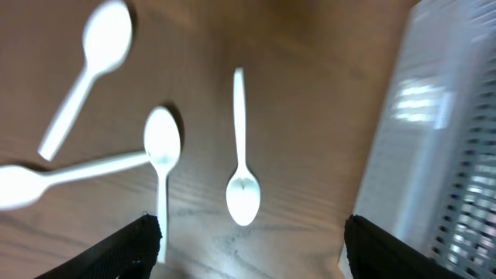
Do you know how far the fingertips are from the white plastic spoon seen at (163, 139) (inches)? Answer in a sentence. The white plastic spoon seen at (163, 139) is 7.3 inches away.
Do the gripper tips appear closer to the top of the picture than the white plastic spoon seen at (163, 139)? No.
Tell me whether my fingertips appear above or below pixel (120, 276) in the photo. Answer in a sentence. In the photo, the fingertips are above pixel (120, 276).
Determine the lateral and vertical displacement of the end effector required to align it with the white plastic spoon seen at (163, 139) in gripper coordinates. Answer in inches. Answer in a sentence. The sideways and vertical offset from the gripper's axis to the white plastic spoon seen at (163, 139) is 3.5 inches to the left and 1.6 inches down.
